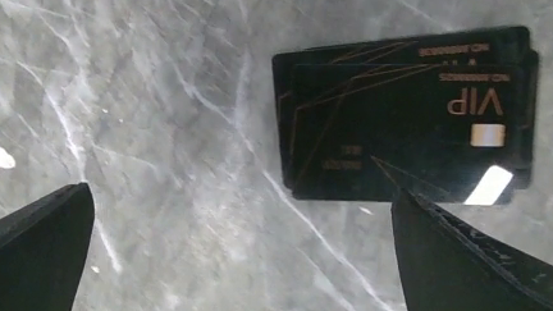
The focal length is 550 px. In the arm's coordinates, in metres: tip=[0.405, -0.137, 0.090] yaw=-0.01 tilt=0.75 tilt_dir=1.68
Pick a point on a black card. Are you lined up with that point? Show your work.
Black card: pixel (398, 126)
Where the gripper would land if lowered straight down: (270, 152)
Gap right in the image: about 0.050 m
Gap up in the image: about 0.012 m
Image right, in the arm's axes = (cos(yaw), sin(yaw)) = (cos(-0.01), sin(-0.01)) = (1.000, -0.010)
Image up, in the arm's axes = (-sin(yaw), cos(yaw)) = (0.010, 1.000)
Move = gap right * image right + gap up * image up = 0.050 * (1.000, -0.010) + 0.012 * (0.010, 1.000) = (0.050, 0.011) m
Goal = tip + move = (0.405, -0.137) + (0.050, 0.011) = (0.455, -0.126) m
Distance to move = sqrt(0.050^2 + 0.011^2) = 0.051 m
Lined up (within 0.02 m)? 0.051 >= 0.02, so no
